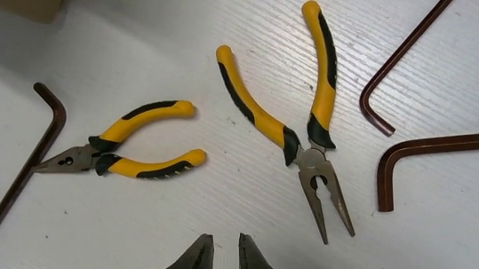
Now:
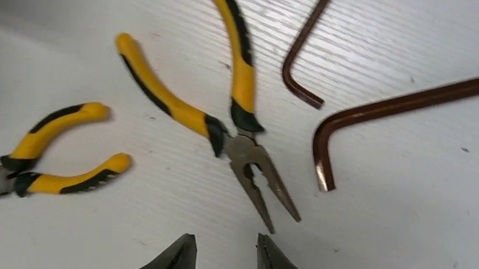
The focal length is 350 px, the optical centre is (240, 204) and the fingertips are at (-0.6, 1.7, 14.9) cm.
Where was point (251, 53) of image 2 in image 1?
[335, 78]
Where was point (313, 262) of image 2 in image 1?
out of view
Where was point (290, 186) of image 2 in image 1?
[350, 203]
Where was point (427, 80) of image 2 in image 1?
out of view
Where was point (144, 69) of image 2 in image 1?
[236, 79]
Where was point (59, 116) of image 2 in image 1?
[152, 108]
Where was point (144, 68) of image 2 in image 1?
[236, 78]
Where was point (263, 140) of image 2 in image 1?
[332, 157]
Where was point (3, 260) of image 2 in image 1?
[69, 231]
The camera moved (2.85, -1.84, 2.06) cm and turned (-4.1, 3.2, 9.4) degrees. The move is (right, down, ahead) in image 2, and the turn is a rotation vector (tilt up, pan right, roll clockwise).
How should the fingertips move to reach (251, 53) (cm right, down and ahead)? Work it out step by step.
Match in image 1: (335, 78)
Lens distortion: small
Without the rotation = (335, 78) rotated by (4.1, -3.2, -9.4) degrees = (293, 38)
Parallax in x = 293 - 251 = 42 px
Pixels from centre = 293 - 240 = 53 px
Depth = (focal length * move right - pixels from centre * move ahead) / parallax = (350 * 2.85 - 53 * 2.06) / 42 = (997.5 - 109.18) / 42 = 888.32 / 42 = 21.2 cm
Right of the camera = (x - centre x) * depth / focal length = (251 - 240) * 21.2 / 350 = 0.7 cm
Down from the camera = (y - centre y) * depth / focal length = (53 - 204) * 21.2 / 350 = -9.1 cm
From the fingertips = (right, down, depth) - fingertips = (0.7, -9.1, 21.2) - (-0.6, 1.7, 14.9) = (1.3, -10.8, 6.3) cm
Is that point where the fingertips would close? no
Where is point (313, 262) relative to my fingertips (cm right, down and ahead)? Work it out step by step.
Match in image 1: out of view, so can't triangulate
Depth ~ 24.1 cm
Right of the camera = (x - centre x) * depth / focal length = (313 - 240) * 24.1 / 350 = 5.0 cm
Down from the camera = (y - centre y) * depth / focal length = (262 - 204) * 24.1 / 350 = 4.0 cm
From the fingertips = (right, down, depth) - fingertips = (5.0, 4.0, 24.1) - (-0.6, 1.7, 14.9) = (5.6, 2.3, 9.2) cm
Is that point where the fingertips would close? no
